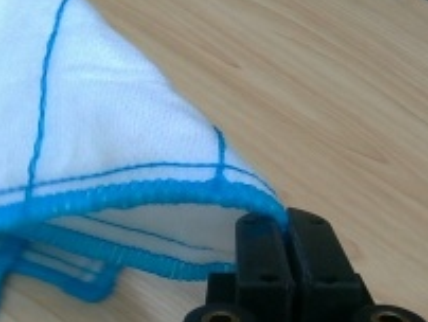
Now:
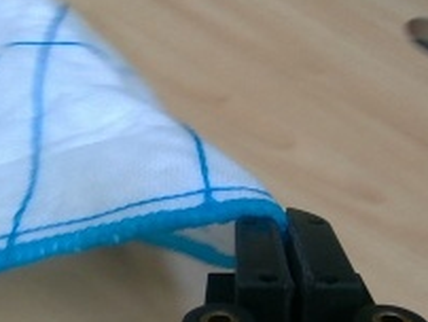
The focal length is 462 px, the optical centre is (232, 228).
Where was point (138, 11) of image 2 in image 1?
[189, 86]
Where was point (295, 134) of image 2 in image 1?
[362, 242]
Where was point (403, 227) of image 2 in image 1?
out of view
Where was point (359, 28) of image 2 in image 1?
[423, 104]
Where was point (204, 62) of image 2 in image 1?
[261, 150]
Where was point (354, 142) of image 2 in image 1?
[426, 252]
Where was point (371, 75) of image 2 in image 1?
out of view
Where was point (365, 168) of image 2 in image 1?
out of view
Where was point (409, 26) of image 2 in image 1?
out of view
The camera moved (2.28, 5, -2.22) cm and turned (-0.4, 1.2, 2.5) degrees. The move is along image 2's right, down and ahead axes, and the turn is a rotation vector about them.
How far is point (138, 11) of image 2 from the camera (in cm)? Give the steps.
Match in image 1: (189, 86)
Lens distortion: small
Without the rotation = (189, 86) rotated by (0.4, -1.2, -2.5) degrees = (173, 84)
Disparity in y = 84 - 11 = 73 px
Pixels from centre = 84 - 228 = -144 px
Depth = (focal length · move down - pixels from centre · move ahead) / disparity = (462 · 5 - (-144) · (-2.22)) / 73 = (2310 - 319.68) / 73 = 1990.32 / 73 = 27.3 cm
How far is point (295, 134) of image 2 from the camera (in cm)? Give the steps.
Match in image 1: (362, 242)
Lens distortion: small
Without the rotation = (362, 242) rotated by (0.4, -1.2, -2.5) degrees = (352, 233)
Disparity in y = 233 - 134 = 99 px
Pixels from centre = 233 - 228 = 5 px
Depth = (focal length · move down - pixels from centre · move ahead) / disparity = (462 · 5 - 5 · (-2.22)) / 99 = (2310 - (-11.1)) / 99 = 2321.1 / 99 = 23.4 cm
